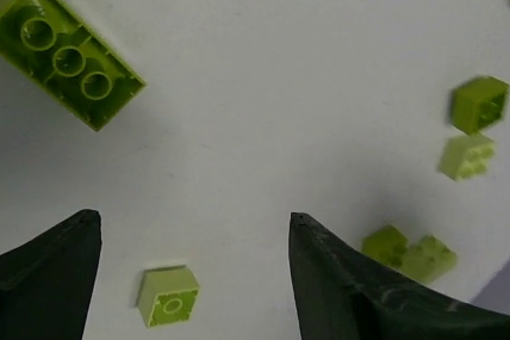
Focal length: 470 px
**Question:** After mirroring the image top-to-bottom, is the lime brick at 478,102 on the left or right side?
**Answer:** right

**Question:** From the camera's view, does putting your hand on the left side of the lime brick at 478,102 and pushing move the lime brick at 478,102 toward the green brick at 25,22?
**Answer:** no

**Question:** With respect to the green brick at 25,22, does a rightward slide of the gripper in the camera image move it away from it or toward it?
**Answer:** away from it

